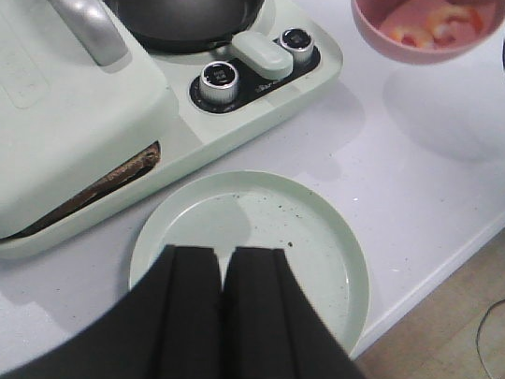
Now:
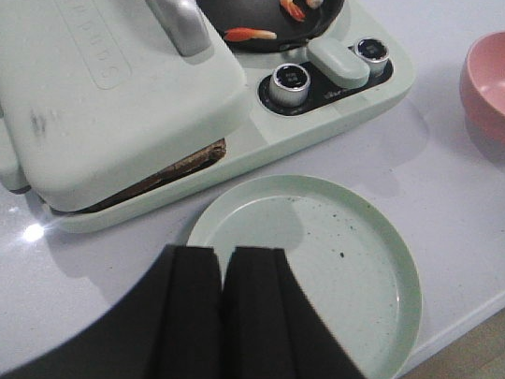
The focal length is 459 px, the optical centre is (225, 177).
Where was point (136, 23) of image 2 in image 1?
[50, 38]
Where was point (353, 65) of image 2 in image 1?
[278, 57]
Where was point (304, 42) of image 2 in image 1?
[230, 38]
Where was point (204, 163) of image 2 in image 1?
[139, 171]
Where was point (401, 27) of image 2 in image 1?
[330, 13]
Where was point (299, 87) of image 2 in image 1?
[228, 84]
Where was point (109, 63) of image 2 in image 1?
[26, 81]
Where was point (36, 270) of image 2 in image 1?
out of view
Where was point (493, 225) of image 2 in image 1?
[433, 196]
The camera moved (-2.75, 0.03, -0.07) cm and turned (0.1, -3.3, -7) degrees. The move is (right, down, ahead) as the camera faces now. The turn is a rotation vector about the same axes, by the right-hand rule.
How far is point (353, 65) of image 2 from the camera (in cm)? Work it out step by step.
Same point in image 1: (278, 57)
Lens distortion: small
Without the rotation = (278, 57) rotated by (-0.1, 3.3, 7) degrees = (319, 66)
Shift in x = 319 − 353 = -34 px
Pixels from centre = 319 − 225 = 94 px
Depth = (focal length × move right − pixels from centre × move ahead) ÷ shift = (459 × (-2.75) − 94 × (-0.07)) ÷ (-34) = (-1262.25 − (-6.58)) ÷ (-34) = -1255.67 ÷ (-34) = 36.9 cm
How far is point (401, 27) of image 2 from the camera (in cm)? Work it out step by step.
Same point in image 1: (330, 13)
Lens distortion: small
Without the rotation = (330, 13) rotated by (-0.1, 3.3, 7) degrees = (378, 27)
Shift in x = 378 − 401 = -23 px
Pixels from centre = 378 − 225 = 153 px
Depth = (focal length × move right − pixels from centre × move ahead) ÷ shift = (459 × (-2.75) − 153 × (-0.07)) ÷ (-23) = (-1262.25 − (-10.71)) ÷ (-23) = -1251.54 ÷ (-23) = 54.4 cm
